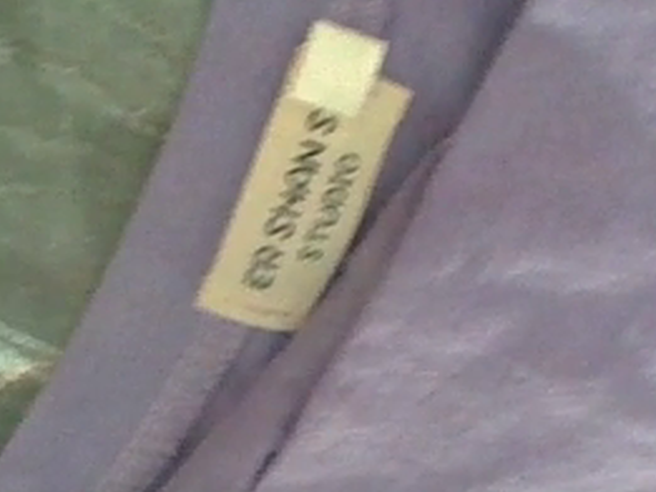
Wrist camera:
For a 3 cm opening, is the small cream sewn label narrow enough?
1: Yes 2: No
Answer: 1
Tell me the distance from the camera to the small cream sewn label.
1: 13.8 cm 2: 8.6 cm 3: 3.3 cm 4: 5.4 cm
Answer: 1
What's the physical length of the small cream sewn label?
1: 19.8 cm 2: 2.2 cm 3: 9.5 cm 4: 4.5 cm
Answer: 4
